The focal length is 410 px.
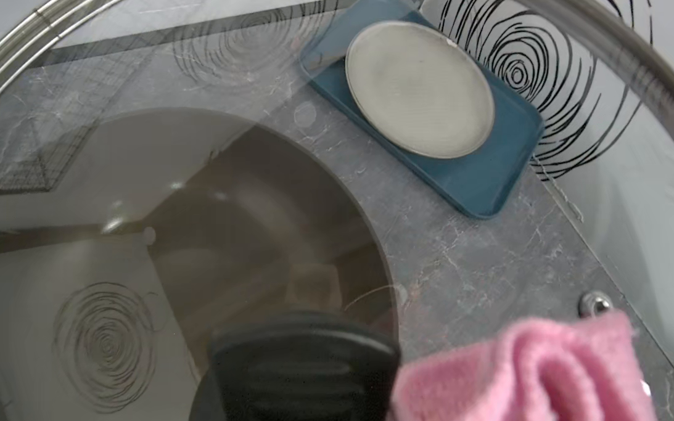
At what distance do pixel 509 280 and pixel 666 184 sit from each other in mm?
217

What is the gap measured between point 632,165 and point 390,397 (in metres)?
0.578

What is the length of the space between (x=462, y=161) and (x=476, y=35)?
0.765 ft

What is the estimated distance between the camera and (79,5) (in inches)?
5.56

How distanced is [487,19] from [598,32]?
543 mm

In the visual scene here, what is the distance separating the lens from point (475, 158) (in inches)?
21.44

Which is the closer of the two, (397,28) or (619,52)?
(619,52)

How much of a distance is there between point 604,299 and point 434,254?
22.4cm

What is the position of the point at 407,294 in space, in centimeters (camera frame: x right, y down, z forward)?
(7.1, 8.3, 43.7)

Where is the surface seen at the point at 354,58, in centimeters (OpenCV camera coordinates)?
(1.8, -17.6, 52.3)

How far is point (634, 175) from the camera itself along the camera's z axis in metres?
0.541

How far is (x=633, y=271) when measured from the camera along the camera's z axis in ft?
1.877

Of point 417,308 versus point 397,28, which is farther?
point 397,28

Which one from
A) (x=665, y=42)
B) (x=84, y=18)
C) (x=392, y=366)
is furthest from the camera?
(x=665, y=42)

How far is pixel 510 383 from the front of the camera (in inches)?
3.16

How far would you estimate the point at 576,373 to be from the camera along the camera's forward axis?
80mm

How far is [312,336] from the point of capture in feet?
0.267

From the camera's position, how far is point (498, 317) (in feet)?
1.516

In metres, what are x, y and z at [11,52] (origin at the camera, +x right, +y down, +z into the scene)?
(-0.114, -0.052, 0.136)

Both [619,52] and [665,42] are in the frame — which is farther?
[665,42]

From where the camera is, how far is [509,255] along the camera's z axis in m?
0.503

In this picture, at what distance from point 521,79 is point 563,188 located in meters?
0.158

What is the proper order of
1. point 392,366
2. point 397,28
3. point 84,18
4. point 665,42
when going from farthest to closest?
1. point 397,28
2. point 665,42
3. point 84,18
4. point 392,366
